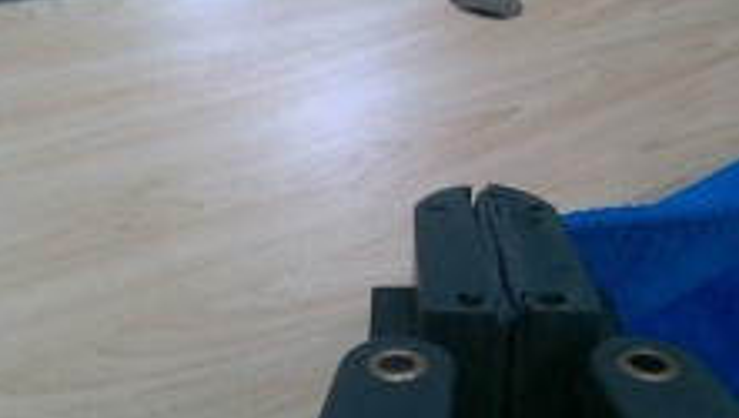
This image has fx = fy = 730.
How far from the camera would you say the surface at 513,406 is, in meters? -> Roughly 0.081 meters
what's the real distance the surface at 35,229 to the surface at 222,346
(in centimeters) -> Roughly 8.7 centimeters
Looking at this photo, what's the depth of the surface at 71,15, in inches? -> Roughly 15.1 inches
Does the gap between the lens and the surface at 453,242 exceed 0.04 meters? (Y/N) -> Y
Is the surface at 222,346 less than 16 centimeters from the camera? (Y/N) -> N
